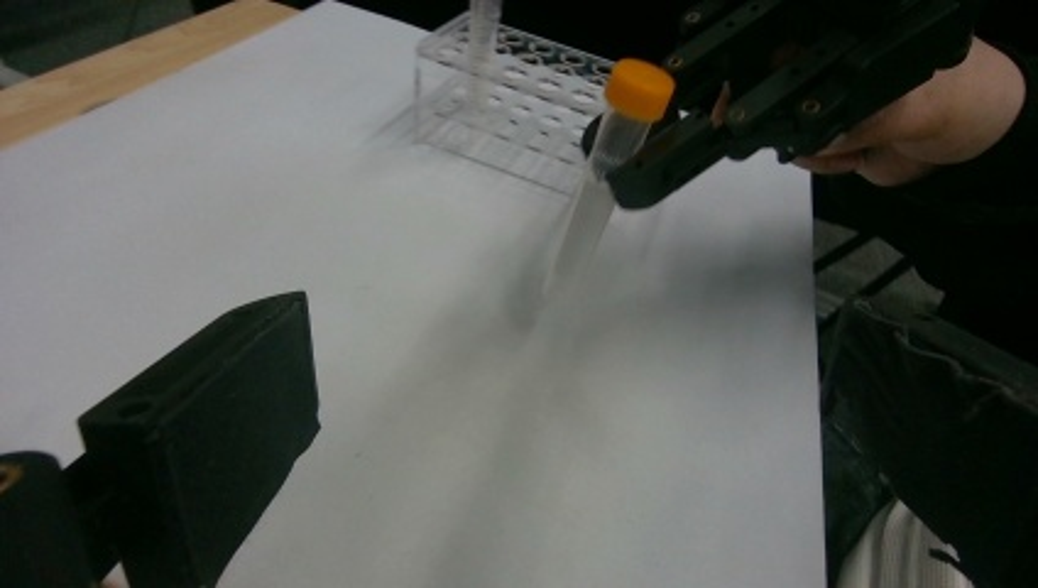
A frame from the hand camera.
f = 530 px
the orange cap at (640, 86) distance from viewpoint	17 cm
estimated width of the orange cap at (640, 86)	2 cm
